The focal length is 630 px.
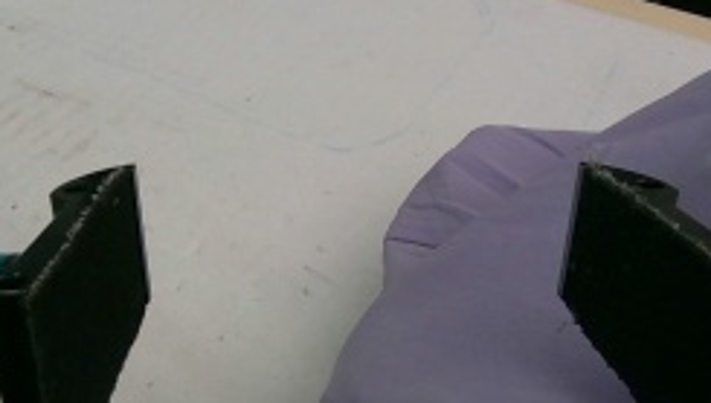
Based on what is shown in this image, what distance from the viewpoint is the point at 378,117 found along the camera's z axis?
0.310 metres

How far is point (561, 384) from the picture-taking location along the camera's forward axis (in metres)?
0.132

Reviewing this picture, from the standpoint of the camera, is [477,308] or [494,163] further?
[494,163]

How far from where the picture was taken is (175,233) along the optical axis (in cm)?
24.7

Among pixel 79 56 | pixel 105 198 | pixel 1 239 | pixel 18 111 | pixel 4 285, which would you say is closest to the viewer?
pixel 4 285

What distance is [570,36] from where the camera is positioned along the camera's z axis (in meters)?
0.375

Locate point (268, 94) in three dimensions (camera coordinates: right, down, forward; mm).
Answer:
(-44, -53, 318)

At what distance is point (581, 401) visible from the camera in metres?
0.129

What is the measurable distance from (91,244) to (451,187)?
131mm

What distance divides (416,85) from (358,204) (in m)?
0.093

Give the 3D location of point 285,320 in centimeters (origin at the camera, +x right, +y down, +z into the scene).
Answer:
(-2.5, 4.2, 22.2)

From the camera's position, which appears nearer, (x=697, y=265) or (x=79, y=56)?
(x=697, y=265)

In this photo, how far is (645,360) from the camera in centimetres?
9.2

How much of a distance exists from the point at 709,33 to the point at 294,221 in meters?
0.291

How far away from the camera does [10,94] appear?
1.004 ft

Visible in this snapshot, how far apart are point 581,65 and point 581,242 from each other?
0.891ft

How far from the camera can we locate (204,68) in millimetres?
331

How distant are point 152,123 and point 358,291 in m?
0.135

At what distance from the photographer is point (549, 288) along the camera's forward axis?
0.150 metres

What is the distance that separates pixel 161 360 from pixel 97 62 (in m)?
0.192

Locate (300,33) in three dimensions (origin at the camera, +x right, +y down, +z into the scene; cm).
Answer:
(-3.2, -9.5, 36.2)

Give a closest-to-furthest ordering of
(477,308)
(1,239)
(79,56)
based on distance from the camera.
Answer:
1. (477,308)
2. (1,239)
3. (79,56)

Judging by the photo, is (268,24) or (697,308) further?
(268,24)
